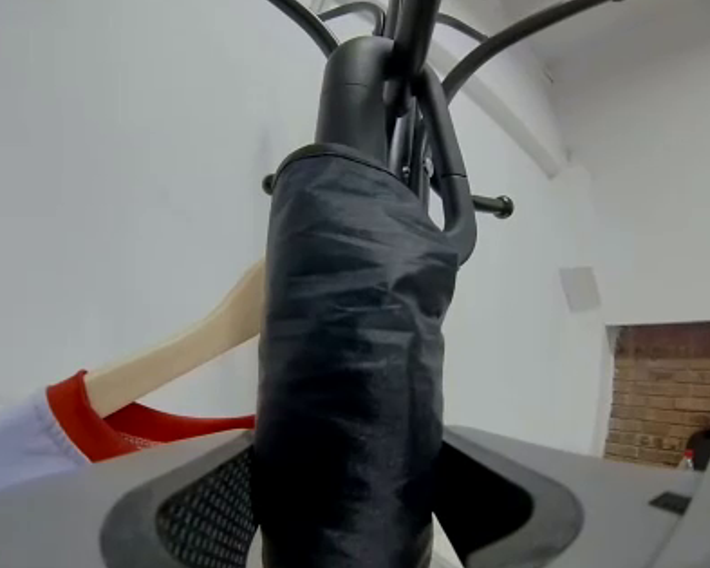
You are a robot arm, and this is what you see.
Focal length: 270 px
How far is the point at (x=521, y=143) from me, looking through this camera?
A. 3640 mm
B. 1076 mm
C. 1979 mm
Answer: B
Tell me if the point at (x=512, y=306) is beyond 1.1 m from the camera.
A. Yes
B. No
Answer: B
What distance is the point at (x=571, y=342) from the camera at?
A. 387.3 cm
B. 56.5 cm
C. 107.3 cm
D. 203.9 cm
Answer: C
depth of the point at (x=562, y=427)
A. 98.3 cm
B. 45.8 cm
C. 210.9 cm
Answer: A
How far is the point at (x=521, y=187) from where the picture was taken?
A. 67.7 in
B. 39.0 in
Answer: B
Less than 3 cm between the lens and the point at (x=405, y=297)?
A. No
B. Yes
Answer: A
